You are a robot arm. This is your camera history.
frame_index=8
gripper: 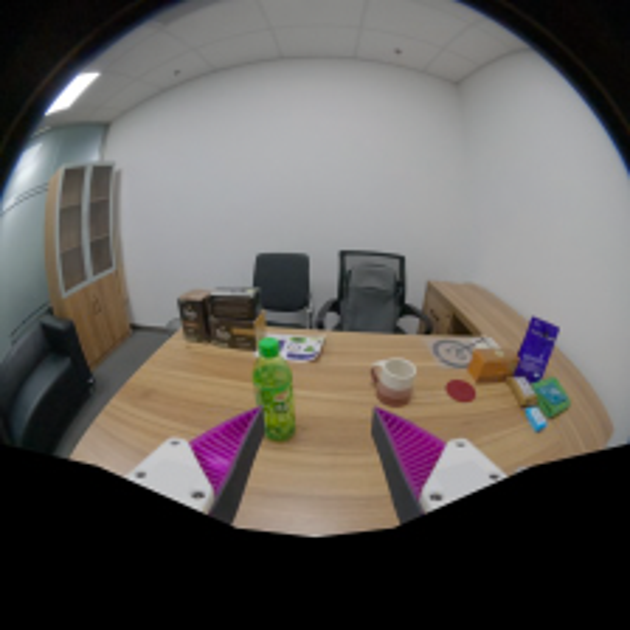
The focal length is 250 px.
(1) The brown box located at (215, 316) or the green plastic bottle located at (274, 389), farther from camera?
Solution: The brown box
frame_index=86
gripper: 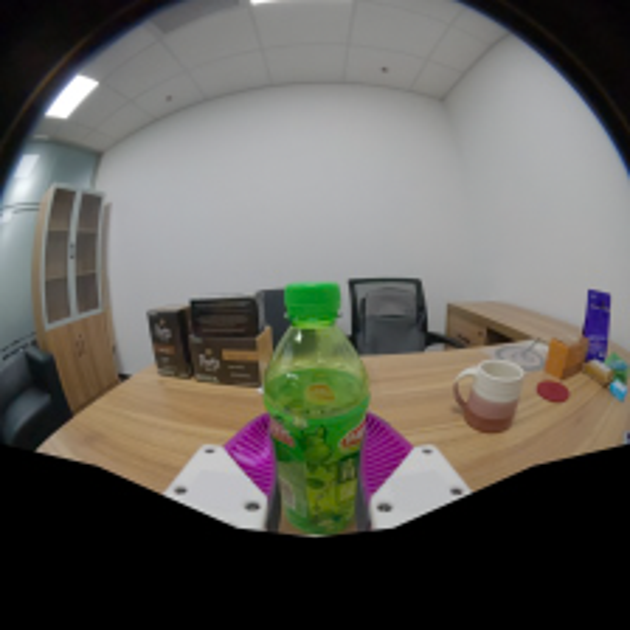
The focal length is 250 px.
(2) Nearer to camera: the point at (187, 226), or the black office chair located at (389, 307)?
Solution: The black office chair located at (389, 307)
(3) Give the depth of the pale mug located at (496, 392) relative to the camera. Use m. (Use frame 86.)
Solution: 0.229 m
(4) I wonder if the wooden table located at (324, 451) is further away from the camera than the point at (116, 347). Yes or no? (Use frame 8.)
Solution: No
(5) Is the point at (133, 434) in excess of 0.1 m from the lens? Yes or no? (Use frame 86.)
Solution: Yes
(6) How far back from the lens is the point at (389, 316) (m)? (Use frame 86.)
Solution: 1.129 m
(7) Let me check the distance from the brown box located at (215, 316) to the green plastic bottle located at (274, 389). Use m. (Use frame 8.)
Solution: 0.389 m
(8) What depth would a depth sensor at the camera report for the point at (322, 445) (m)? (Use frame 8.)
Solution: 0.402 m
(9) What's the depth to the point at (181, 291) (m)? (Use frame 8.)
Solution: 2.009 m
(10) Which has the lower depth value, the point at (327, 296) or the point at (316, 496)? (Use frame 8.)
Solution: The point at (316, 496)
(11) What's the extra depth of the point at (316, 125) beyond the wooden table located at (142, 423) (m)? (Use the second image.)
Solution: 1.173 m
